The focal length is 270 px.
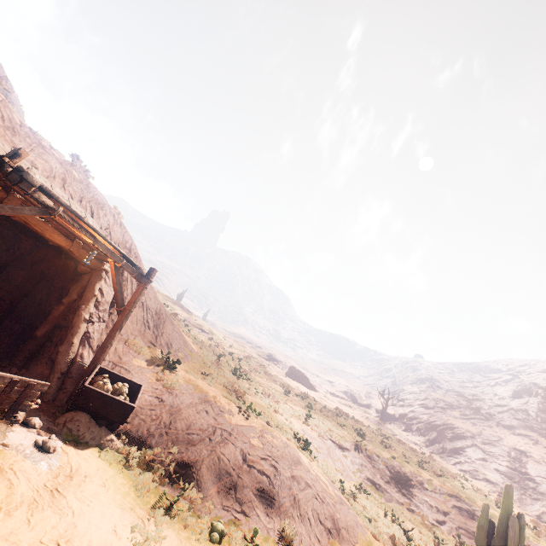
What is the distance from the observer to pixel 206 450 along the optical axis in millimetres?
8094

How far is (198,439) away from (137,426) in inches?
72.9

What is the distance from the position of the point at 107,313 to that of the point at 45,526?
7.46m

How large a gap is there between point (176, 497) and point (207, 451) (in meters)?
1.54

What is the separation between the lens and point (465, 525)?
1678 centimetres

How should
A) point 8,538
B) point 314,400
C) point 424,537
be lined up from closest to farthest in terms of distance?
1. point 8,538
2. point 424,537
3. point 314,400

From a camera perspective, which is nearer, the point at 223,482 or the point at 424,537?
the point at 223,482

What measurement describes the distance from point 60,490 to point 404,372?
290ft

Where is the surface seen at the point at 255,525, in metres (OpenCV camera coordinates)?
(-0.45, 6.54, 7.06)

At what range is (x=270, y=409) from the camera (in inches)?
615

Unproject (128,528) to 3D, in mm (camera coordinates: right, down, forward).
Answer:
(-2694, 4760, 5086)

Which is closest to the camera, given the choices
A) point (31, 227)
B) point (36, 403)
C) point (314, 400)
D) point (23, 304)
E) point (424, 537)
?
point (36, 403)

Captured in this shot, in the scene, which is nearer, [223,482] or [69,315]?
[223,482]

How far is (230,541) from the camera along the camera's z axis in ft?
19.9

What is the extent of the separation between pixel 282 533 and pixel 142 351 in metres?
7.93

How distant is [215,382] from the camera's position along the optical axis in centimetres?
1389

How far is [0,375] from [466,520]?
25.0 meters

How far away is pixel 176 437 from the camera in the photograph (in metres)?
8.18

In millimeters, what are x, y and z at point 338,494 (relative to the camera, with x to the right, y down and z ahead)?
(2469, 8375, 10328)

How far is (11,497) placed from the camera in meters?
4.37

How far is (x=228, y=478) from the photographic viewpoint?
773cm

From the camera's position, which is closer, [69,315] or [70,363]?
[70,363]

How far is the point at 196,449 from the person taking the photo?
26.3 ft
